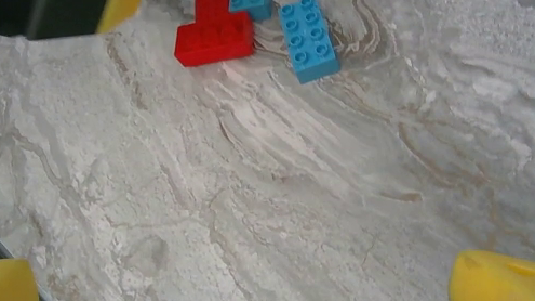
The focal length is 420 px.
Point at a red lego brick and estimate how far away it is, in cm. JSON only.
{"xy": [223, 38], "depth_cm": 34.6}
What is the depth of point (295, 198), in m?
0.29
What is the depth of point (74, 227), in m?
0.35
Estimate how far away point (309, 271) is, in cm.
26.3
